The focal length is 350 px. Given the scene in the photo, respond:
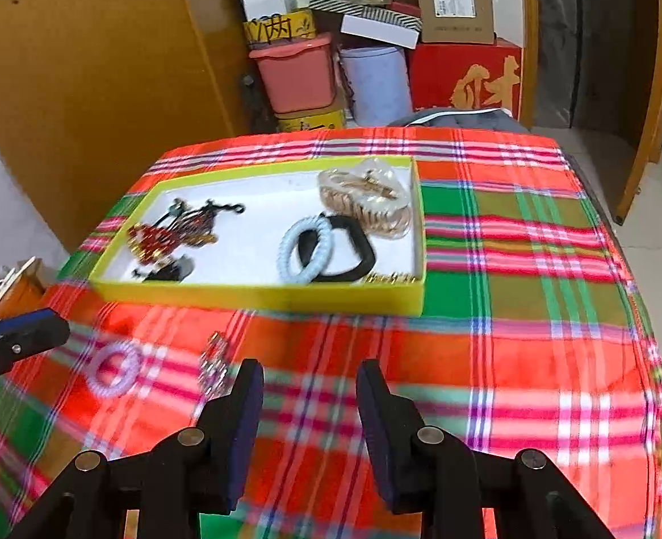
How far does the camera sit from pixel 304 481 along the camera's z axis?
0.534 feet

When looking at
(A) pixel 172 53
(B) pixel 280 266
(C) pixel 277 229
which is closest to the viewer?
(B) pixel 280 266

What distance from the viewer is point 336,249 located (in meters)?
0.279

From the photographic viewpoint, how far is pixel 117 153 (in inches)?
29.86

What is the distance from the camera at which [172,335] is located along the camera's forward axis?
24.5cm

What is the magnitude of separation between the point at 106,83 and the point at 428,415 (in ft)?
2.917

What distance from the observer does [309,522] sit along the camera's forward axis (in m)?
0.146

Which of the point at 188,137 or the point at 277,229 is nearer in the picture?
the point at 277,229

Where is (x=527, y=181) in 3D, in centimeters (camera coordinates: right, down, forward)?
(20.1, -9.0, 30.8)

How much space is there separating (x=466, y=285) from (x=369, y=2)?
900 millimetres

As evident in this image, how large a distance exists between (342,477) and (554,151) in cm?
40.1

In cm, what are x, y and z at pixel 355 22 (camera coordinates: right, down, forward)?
(7.9, -67.2, 77.7)

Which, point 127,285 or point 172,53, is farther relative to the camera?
point 172,53

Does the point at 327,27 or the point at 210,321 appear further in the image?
the point at 327,27

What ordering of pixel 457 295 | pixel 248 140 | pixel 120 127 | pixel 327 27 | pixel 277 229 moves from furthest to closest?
1. pixel 327 27
2. pixel 120 127
3. pixel 248 140
4. pixel 277 229
5. pixel 457 295

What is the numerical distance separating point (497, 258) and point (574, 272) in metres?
0.067

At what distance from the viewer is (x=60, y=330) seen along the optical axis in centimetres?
16.3

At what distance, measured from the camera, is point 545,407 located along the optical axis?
16.5 cm

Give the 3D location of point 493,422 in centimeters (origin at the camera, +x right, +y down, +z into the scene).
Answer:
(9.3, 8.4, 16.8)

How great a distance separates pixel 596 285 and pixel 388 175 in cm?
19.0

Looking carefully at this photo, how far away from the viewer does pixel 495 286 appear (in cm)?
23.2

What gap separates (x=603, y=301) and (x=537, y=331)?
69 millimetres

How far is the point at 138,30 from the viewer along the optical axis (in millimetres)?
530
